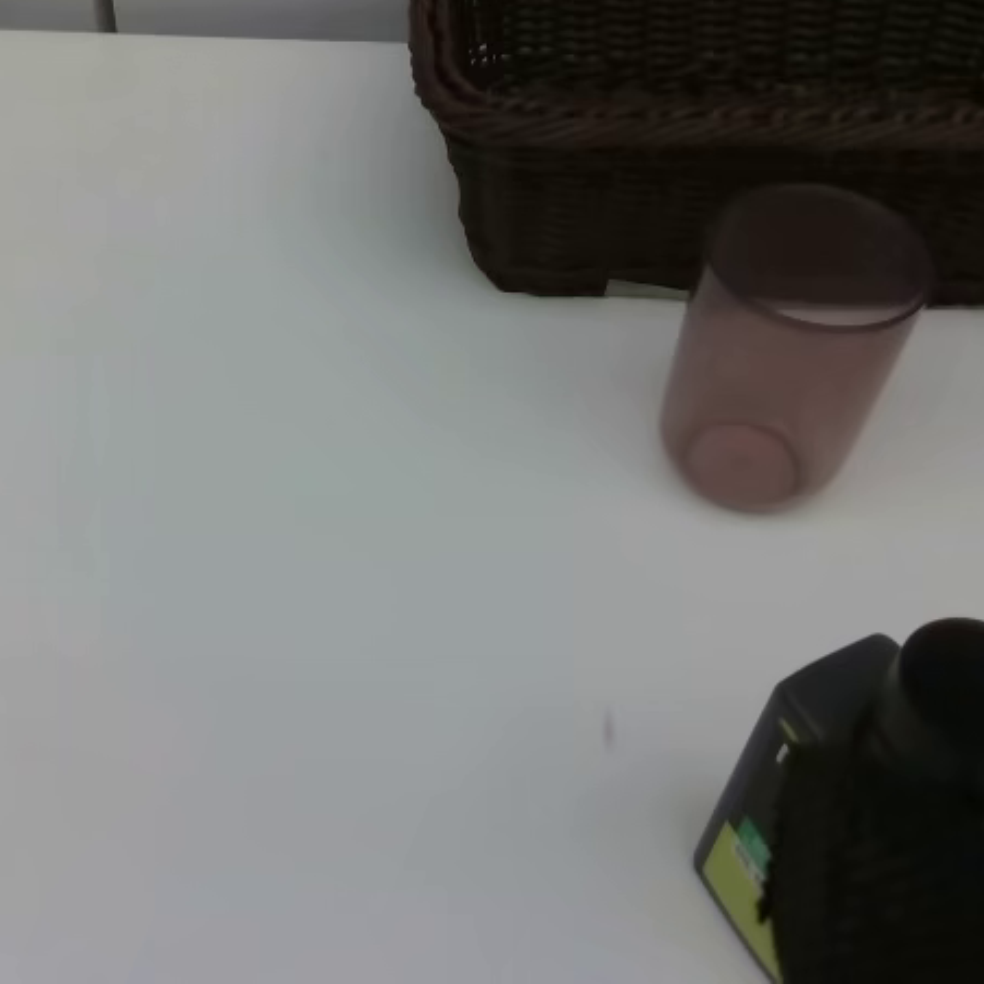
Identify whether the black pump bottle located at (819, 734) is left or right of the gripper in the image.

Right, I think.

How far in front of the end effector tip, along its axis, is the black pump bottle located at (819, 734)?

Close to 144 mm.

